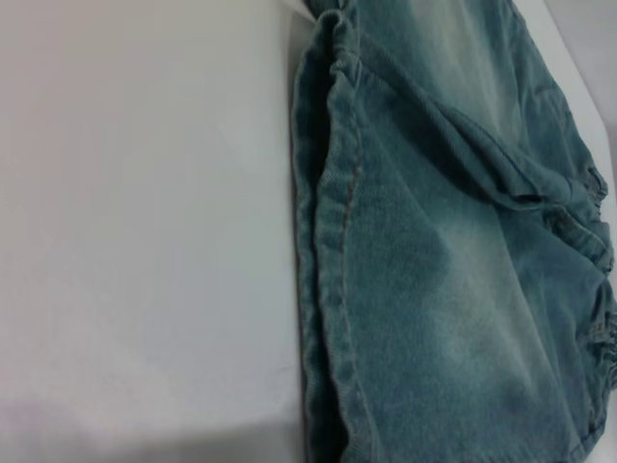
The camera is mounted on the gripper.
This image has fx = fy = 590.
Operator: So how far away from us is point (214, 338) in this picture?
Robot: ~16.0 centimetres
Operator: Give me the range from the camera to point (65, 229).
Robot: ~12.9 centimetres
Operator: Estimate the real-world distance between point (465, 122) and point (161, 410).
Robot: ~19.0 centimetres
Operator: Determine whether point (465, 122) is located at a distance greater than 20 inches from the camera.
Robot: no
